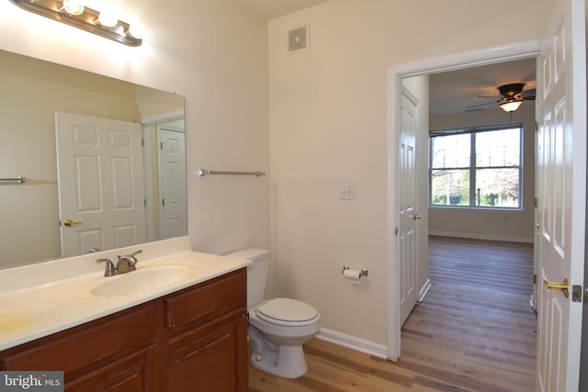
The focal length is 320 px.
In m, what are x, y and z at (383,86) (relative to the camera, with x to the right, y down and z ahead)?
(0.63, -0.77, 2.26)

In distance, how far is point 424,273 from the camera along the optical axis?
368cm

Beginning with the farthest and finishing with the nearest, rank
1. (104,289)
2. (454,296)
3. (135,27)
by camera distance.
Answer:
(454,296)
(135,27)
(104,289)

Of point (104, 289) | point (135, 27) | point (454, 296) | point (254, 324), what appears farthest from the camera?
point (454, 296)

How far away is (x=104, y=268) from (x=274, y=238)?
146cm

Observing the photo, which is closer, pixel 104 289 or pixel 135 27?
pixel 104 289

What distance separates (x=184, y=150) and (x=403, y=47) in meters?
1.61

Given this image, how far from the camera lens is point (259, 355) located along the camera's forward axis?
2.28 m

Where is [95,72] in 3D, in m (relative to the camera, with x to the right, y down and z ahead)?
(-0.98, -0.61, 1.59)

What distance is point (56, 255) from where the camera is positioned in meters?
1.44

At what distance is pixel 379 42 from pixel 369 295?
1.82m

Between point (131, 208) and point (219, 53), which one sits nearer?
point (131, 208)

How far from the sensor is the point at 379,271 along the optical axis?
7.66 feet

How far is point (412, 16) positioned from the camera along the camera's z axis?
212 cm

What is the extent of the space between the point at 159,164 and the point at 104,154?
306mm

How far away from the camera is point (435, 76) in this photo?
4.26 m

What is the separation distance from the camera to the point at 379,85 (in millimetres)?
2270

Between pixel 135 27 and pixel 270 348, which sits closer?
pixel 135 27

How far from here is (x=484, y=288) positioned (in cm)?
375

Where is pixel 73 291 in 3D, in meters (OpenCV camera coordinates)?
(-0.90, 0.39, 1.31)

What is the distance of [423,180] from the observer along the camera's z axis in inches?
138

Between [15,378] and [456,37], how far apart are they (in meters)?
2.58

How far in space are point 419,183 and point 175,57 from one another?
2539 millimetres
